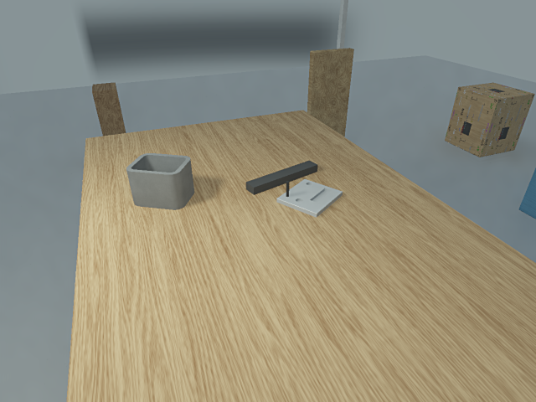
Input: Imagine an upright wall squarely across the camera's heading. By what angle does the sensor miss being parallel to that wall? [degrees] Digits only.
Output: 31
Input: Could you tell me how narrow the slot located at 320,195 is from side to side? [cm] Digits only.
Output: 1.5
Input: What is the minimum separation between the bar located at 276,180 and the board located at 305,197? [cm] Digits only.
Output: 1.9
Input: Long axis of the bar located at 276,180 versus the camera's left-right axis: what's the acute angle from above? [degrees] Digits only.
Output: 36
